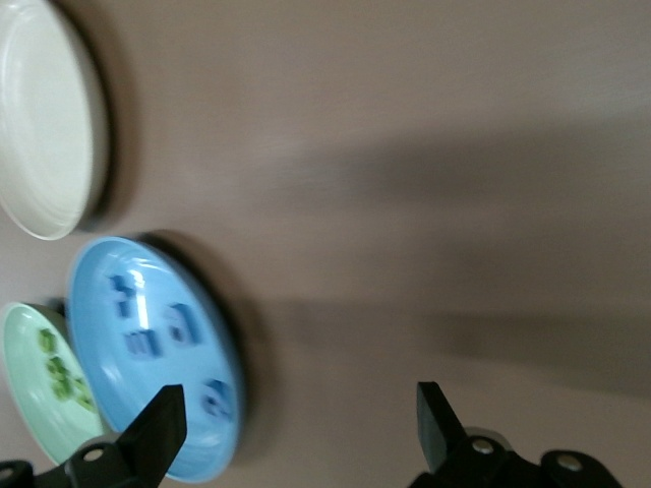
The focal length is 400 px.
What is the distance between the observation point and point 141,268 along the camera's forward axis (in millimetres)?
292

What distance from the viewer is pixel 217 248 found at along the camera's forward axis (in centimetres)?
26.5

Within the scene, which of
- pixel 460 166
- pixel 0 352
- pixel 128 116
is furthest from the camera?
pixel 0 352

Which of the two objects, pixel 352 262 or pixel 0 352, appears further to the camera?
pixel 0 352

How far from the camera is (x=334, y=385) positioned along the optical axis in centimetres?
23.7

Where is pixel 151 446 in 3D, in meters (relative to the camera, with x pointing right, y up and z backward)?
(-0.054, -0.062, -0.119)

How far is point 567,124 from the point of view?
142 mm

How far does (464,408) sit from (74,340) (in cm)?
32.2

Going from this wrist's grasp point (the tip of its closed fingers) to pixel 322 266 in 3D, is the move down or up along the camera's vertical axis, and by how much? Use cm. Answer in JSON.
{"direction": "up", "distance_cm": 4.8}

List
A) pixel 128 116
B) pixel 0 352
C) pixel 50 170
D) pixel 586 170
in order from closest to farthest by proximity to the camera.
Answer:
pixel 586 170
pixel 128 116
pixel 50 170
pixel 0 352

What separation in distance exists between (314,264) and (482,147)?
4.24 inches

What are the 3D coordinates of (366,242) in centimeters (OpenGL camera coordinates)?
(2.0, 0.2, -20.1)

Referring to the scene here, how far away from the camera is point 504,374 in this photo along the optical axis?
0.18 m

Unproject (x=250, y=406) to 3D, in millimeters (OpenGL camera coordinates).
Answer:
(-56, -116, -284)

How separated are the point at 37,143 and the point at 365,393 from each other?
350 millimetres

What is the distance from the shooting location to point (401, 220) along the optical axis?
187 millimetres

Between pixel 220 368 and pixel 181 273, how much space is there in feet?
0.23

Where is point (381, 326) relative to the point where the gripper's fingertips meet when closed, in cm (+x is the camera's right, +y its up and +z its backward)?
(3.9, 1.7, -4.4)

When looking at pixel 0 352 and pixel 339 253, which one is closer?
pixel 339 253

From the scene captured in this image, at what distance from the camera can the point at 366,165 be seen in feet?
0.62

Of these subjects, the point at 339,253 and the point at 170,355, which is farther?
the point at 170,355

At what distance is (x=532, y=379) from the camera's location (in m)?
0.17

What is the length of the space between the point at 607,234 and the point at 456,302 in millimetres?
66

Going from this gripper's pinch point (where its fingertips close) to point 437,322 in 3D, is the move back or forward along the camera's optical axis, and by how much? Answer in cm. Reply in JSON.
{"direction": "forward", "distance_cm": 2.6}

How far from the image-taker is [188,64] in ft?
0.79

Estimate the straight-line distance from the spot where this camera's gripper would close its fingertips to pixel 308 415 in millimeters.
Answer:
104

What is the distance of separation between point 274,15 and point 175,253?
0.18 m
